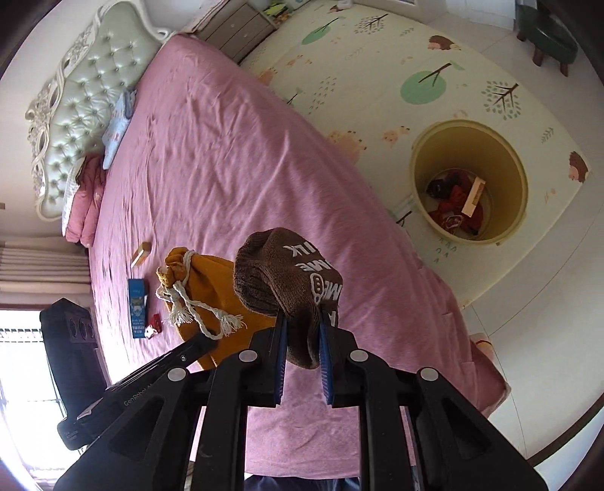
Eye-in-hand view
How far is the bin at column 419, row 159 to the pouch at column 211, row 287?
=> 49.9 centimetres
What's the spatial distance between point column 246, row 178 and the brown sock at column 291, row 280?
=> 25.8 centimetres
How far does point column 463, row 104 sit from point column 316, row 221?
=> 80.2 centimetres
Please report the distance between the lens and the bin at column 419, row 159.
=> 44.8 centimetres
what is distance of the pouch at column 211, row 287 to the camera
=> 18.7 centimetres
